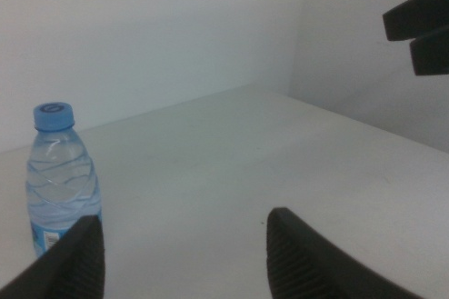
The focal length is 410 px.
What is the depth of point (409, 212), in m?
0.514
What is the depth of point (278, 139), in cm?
69.9
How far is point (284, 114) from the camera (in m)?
0.809
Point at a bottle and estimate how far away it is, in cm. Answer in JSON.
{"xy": [64, 199], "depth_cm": 35.8}
